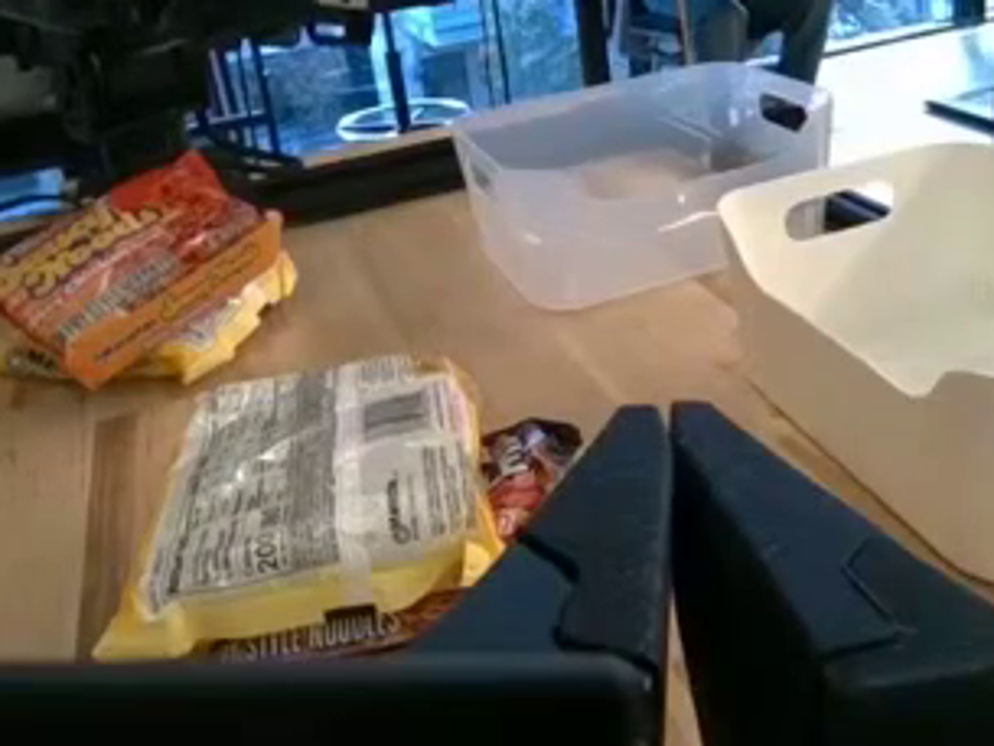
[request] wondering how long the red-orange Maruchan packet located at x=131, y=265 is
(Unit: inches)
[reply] Tip to tip, the red-orange Maruchan packet located at x=131, y=265 measures about 5.0 inches.
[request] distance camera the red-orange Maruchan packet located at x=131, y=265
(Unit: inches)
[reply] Seen from the camera, the red-orange Maruchan packet located at x=131, y=265 lies at a depth of 21.2 inches.
